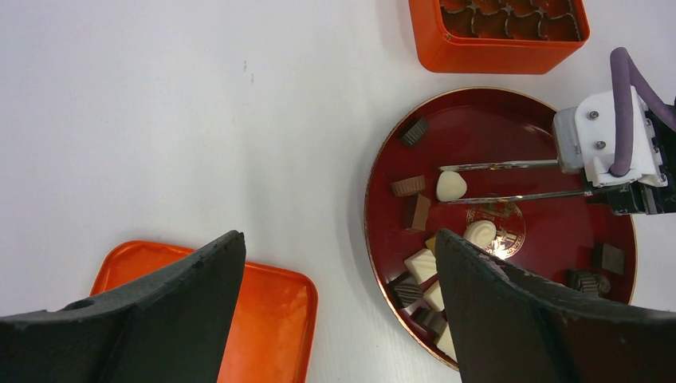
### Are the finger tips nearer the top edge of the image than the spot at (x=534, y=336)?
yes

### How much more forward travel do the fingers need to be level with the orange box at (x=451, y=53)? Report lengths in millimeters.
271

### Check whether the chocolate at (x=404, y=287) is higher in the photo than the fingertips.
no

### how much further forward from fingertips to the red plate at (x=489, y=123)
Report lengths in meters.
0.232

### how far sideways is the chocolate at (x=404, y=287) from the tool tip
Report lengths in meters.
right 0.059

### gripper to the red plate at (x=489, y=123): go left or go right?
right

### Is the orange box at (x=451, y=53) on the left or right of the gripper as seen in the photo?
right

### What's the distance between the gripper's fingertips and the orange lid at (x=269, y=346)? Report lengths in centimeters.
20.2

